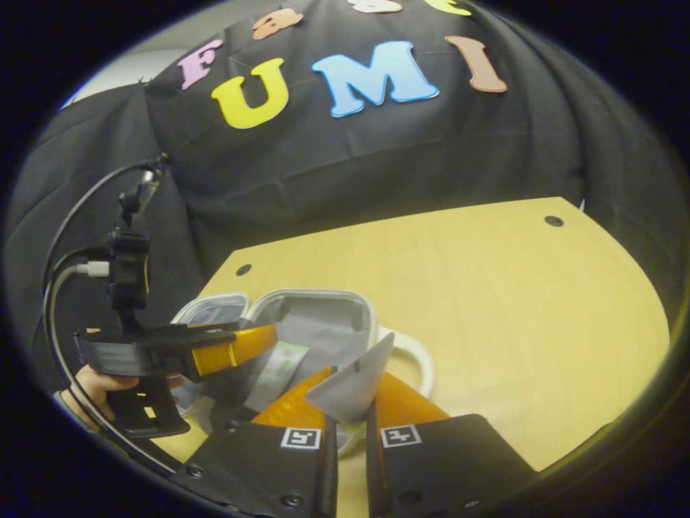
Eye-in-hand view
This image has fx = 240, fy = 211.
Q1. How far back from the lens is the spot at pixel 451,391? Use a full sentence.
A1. The camera sees the spot at pixel 451,391 at a depth of 23.3 centimeters.

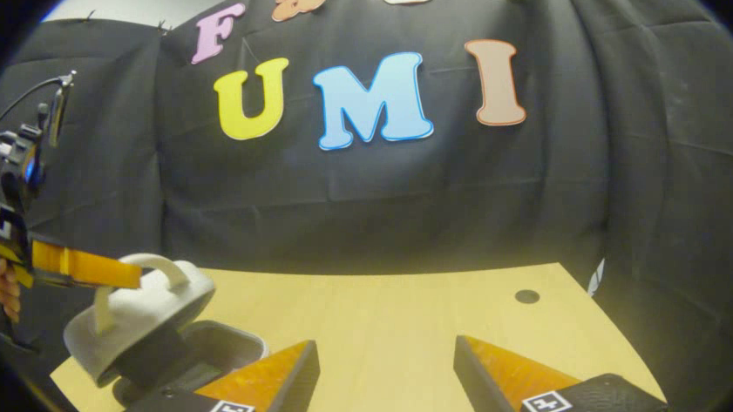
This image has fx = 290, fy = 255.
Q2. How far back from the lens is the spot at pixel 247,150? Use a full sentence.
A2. The camera sees the spot at pixel 247,150 at a depth of 92.1 centimeters.

